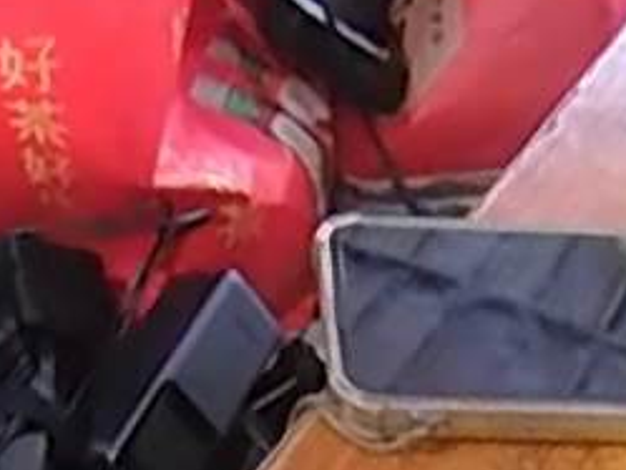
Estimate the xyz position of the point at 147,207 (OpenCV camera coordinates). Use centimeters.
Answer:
(-8.3, -1.4, 75.8)

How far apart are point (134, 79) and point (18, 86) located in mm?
53

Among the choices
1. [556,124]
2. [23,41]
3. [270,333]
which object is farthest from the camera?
[270,333]

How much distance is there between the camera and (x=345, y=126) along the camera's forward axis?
35.54 inches

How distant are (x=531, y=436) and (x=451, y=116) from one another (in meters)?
0.53

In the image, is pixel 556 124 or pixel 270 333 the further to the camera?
pixel 270 333

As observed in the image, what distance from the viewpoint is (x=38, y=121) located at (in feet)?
2.36

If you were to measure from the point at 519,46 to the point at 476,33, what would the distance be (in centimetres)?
3.6

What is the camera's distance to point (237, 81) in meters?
0.87

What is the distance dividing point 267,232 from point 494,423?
45.4 centimetres

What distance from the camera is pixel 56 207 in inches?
30.48

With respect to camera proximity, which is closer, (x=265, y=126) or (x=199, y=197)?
(x=199, y=197)

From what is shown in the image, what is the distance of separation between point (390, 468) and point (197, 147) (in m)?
0.45

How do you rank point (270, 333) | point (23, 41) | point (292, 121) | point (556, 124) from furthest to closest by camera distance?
point (292, 121)
point (270, 333)
point (23, 41)
point (556, 124)

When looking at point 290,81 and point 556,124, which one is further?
point 290,81

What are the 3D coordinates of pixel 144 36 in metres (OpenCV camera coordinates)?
(-0.079, -0.092, 0.711)

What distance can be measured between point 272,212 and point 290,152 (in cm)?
4.8

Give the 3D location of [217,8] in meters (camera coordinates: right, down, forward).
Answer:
(-0.055, -0.131, 0.882)

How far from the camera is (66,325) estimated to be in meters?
0.77

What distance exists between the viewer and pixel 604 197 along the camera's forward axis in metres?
0.46

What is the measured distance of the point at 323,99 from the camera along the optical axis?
90.1 cm

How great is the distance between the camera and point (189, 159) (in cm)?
77.1

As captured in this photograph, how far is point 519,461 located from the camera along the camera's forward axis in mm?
372
